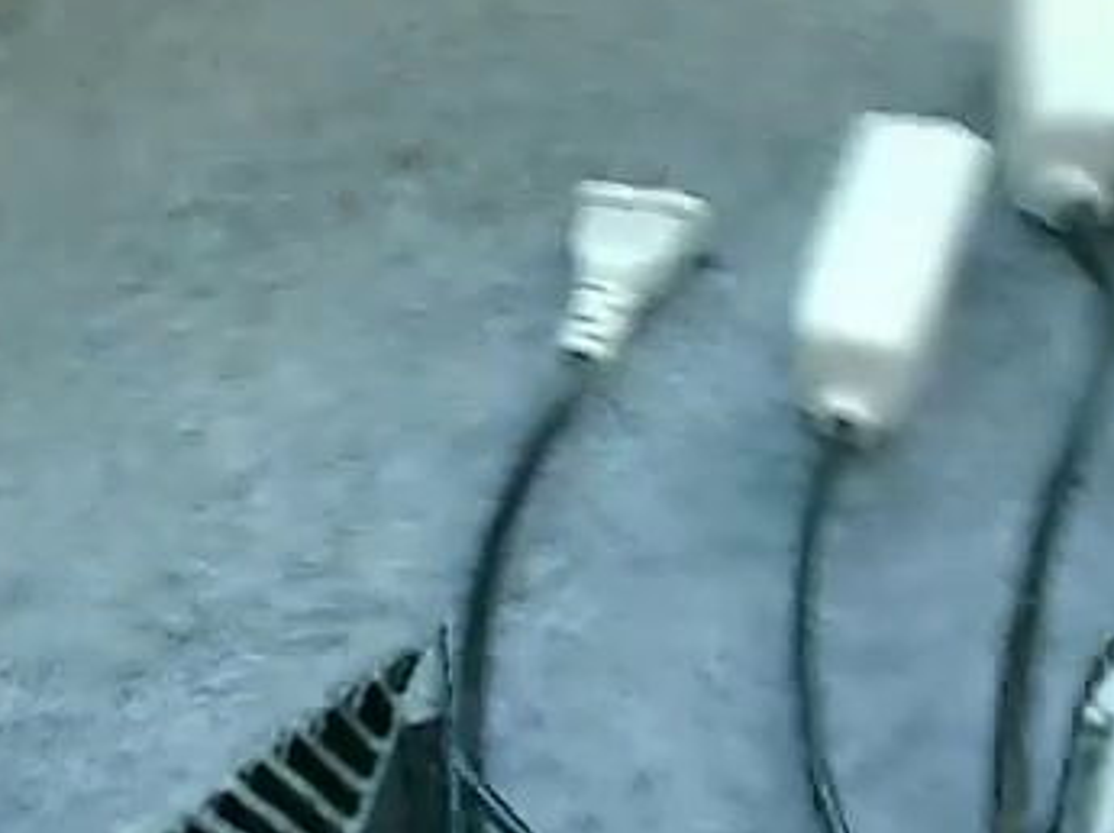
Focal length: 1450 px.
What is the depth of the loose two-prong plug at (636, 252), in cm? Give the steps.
Actual span: about 2.8 cm
Opposite edges: (627, 338), (643, 187)
Span in pixels = sqrt((643 - 627)^2 + (338 - 187)^2) = 152 px
Depth = focal length * actual span / span in pixels = 1450 * 2.8 / 152 = 26.7 cm
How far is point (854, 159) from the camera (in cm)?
23.5
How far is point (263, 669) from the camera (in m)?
0.24
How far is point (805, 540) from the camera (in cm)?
22.8
